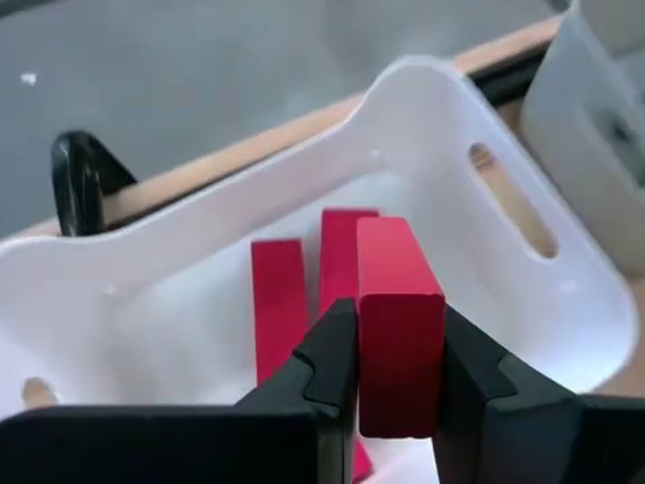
Q1. Could you check which is nearer to the camera, the crimson block located at (397, 323) or the spot at pixel (410, 133)? Answer in JSON.
A1. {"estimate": "crimson block located at (397, 323)"}

Q2. Does the camera see the spot at pixel (105, 163) at a greater distance than the spot at pixel (352, 39)? Answer in JSON.
A2. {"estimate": false}

Q3. In this image, which is closer: the spot at pixel (49, 336) or the spot at pixel (415, 297)? Answer in JSON.
A3. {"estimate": "spot at pixel (415, 297)"}

Q4. Is it the spot at pixel (511, 196) or the spot at pixel (145, 50) that's farther from the camera? Answer in JSON.
A4. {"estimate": "spot at pixel (145, 50)"}

